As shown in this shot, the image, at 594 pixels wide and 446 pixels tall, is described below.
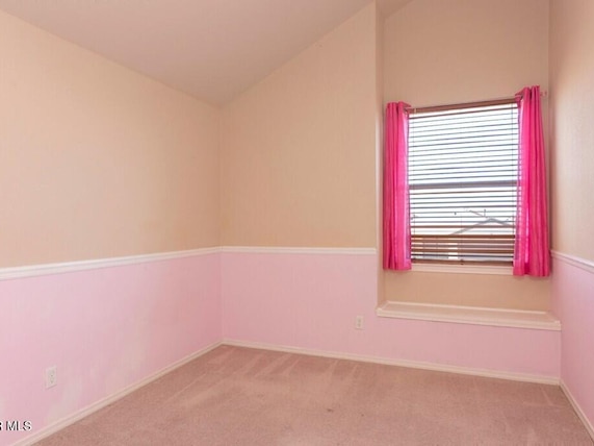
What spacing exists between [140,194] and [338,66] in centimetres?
201

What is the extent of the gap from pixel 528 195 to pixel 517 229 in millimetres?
292

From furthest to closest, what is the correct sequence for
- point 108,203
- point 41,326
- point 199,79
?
1. point 199,79
2. point 108,203
3. point 41,326

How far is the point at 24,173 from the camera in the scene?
2.22 meters

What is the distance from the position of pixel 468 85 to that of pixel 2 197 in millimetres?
3558

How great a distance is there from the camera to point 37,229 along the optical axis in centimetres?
229

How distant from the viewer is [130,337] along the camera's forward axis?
2939mm

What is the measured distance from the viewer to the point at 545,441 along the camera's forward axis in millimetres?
2277

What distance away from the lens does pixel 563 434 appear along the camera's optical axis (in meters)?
2.35

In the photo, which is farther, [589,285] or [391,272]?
[391,272]

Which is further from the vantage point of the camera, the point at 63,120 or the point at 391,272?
the point at 391,272

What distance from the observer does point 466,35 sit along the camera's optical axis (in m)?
3.66

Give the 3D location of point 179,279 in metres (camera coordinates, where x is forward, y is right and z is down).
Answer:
(3.46, -1.00, 0.48)

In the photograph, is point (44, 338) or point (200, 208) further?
point (200, 208)

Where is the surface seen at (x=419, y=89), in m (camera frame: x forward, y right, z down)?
(3.78, 1.12, -1.23)

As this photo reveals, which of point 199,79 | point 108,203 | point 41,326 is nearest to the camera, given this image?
point 41,326

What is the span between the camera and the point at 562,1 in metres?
2.99

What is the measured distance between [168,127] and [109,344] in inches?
67.3

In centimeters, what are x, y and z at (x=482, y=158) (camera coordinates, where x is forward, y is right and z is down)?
(359, 161, -56)

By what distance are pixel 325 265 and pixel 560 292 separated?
5.96 feet

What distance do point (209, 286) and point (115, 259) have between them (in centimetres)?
120

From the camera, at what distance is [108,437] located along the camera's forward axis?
2.29m

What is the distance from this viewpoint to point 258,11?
3.00 meters
